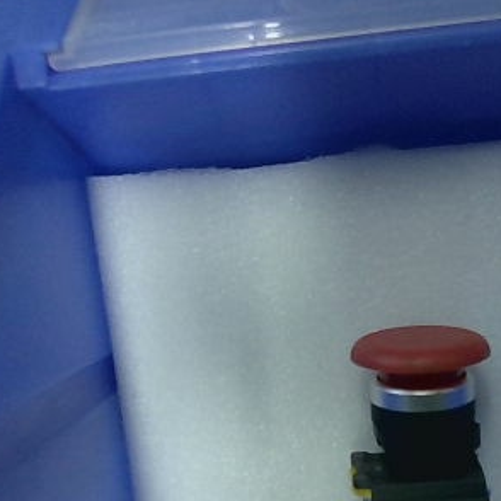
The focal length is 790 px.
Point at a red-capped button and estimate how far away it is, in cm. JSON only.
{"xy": [416, 355], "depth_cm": 20.5}
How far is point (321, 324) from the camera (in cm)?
23.7
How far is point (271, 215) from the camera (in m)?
0.232
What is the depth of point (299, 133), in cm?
22.0
